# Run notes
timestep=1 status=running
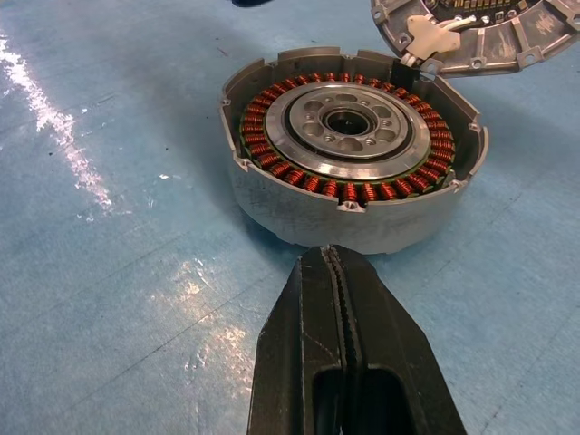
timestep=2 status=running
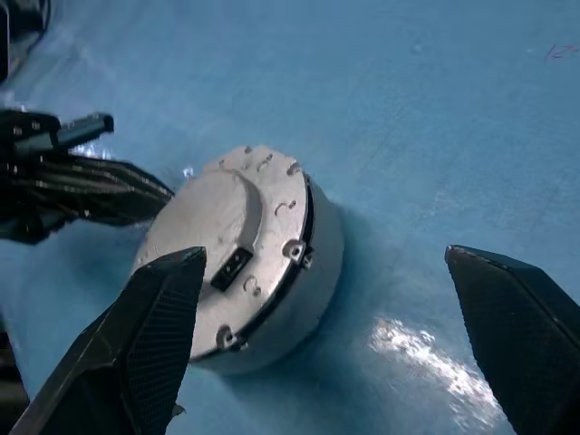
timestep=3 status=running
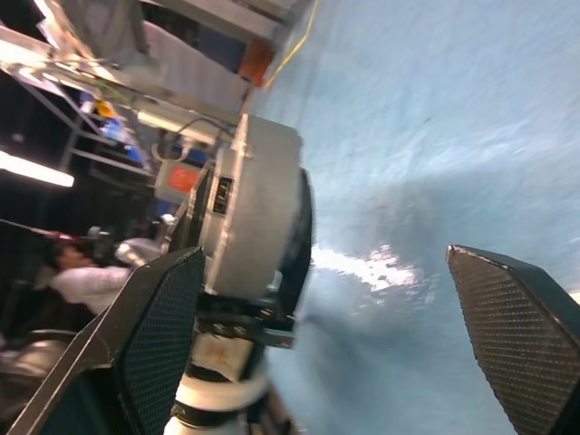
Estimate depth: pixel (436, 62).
244 millimetres.
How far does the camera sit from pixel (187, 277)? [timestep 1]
126 millimetres.
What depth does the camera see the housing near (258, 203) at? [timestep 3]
112 millimetres.
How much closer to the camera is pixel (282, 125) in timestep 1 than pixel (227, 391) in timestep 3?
59 millimetres.
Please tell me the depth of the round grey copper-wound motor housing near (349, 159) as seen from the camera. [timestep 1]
125 millimetres.
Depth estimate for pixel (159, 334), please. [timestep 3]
72 millimetres.
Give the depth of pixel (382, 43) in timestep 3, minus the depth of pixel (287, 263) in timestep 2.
201 millimetres.
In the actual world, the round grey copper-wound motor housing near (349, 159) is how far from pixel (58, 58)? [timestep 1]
204 millimetres.
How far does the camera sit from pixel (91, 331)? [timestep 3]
67 millimetres.
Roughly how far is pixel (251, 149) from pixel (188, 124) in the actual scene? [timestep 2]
145 millimetres.
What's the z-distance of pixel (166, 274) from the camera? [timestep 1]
127 millimetres.
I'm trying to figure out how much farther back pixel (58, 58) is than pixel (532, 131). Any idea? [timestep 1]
36 millimetres.
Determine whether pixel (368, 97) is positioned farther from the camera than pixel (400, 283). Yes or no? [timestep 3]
Yes.
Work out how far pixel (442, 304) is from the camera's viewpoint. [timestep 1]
123 millimetres.
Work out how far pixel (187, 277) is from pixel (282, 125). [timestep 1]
66 millimetres.
